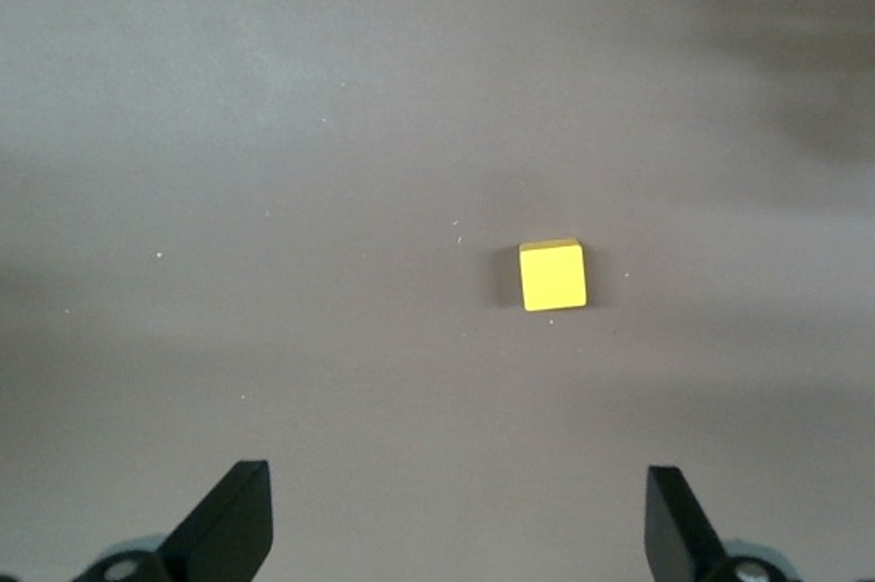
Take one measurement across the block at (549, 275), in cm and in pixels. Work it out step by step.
Physical size ≈ 5.4 cm
Edge pixels: (520, 278), (588, 272)
Size in the image = √((588 - 520)² + (278 - 272)²) = 68 px
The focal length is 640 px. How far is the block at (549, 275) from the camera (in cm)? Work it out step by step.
Distance from the camera = focal length × physical size / size in the image = 640 × 5.4 / 68 = 50.8 cm
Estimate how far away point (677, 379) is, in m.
0.57
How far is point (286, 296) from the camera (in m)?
0.57
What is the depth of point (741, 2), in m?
0.52
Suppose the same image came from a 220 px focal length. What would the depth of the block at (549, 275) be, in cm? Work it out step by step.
Distance from the camera = focal length × physical size / size in the image = 220 × 5.4 / 68 = 17.5 cm
